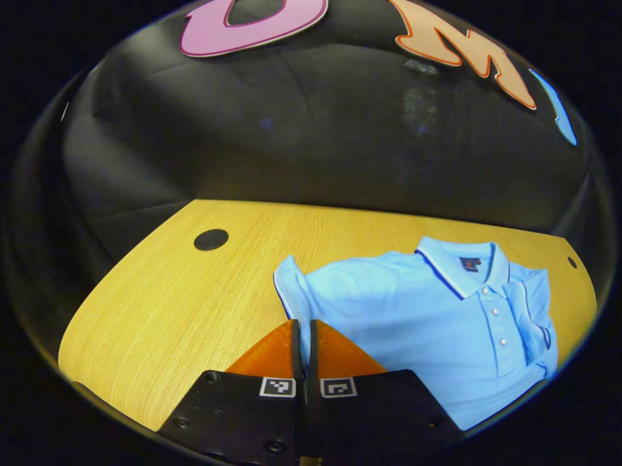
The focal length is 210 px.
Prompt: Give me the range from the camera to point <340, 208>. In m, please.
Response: Approximately 0.343 meters.

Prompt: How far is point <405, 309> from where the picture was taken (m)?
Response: Approximately 0.173 meters.

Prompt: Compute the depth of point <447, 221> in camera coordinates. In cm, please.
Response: Approximately 32.0 centimeters.

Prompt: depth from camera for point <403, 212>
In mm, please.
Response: Approximately 330 millimeters.

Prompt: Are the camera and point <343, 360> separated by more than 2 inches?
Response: Yes.

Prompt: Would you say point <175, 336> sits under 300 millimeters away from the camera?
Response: Yes.

